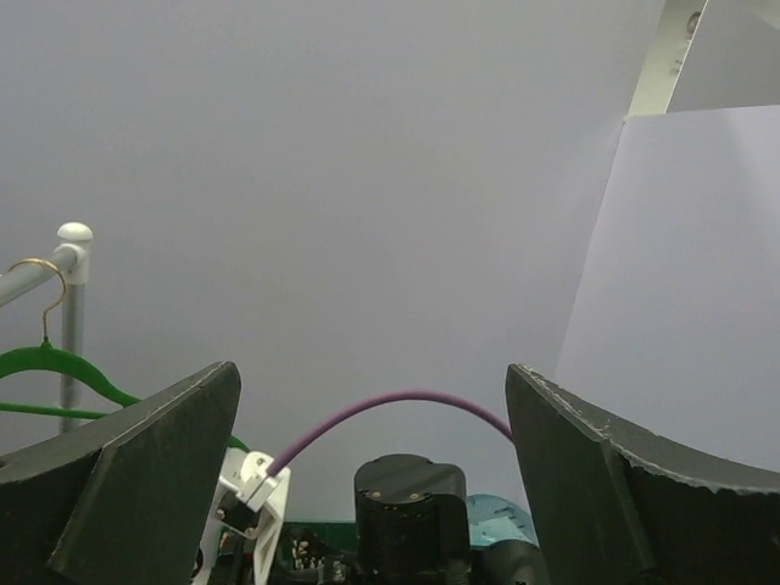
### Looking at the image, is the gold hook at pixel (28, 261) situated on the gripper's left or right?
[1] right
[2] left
[2]

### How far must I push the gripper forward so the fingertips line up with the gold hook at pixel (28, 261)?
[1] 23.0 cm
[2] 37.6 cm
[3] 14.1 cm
[1]

